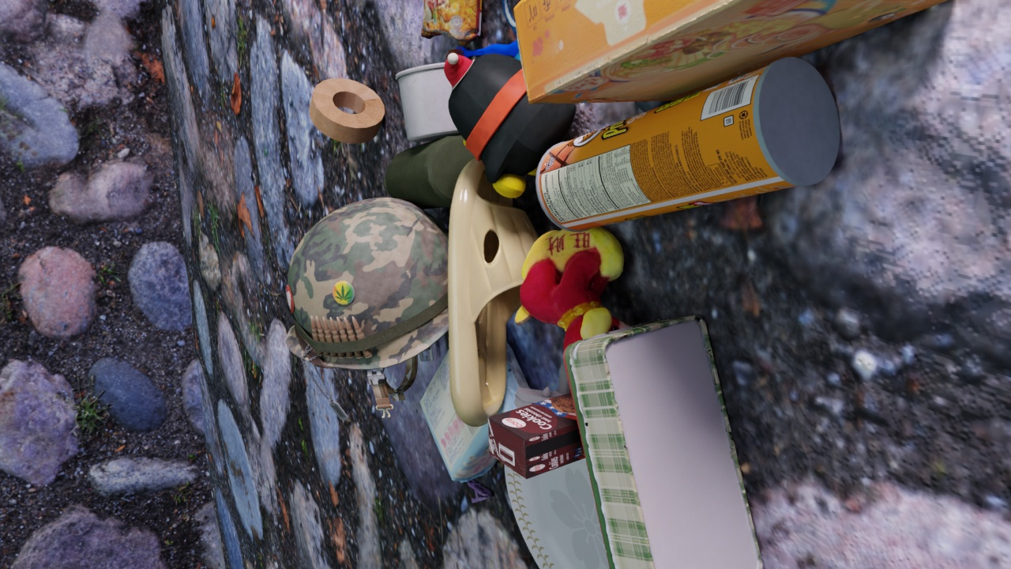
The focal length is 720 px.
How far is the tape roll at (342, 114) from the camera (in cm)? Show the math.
Edge pixels: (309, 111), (385, 111)
True size across the view ≈ 10.0 cm
Apparent size = 385 - 309 = 76 px
Distance from the camera = focal length * true size / apparent size = 720 * 10.0 / 76 = 94.7 cm
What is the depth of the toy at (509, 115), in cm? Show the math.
Edge pixels: (448, 54), (558, 142)
True size across the view ≈ 12.3 cm
Apparent size = sqrt((558 - 448)^2 + (142 - 54)^2) = 141 px
Distance from the camera = focal length * true size / apparent size = 720 * 12.3 / 141 = 62.8 cm
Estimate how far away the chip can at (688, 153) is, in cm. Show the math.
Edge pixels: (548, 216), (837, 105)
True size across the view ≈ 21.6 cm
Apparent size = sqrt((837 - 548)^2 + (216 - 105)^2) = 310 px
Distance from the camera = focal length * true size / apparent size = 720 * 21.6 / 310 = 50.2 cm
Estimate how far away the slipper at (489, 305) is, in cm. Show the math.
Edge pixels: (477, 160), (477, 426)
True size across the view ≈ 25.1 cm
Apparent size = 426 - 160 = 266 px
Distance from the camera = focal length * true size / apparent size = 720 * 25.1 / 266 = 67.9 cm
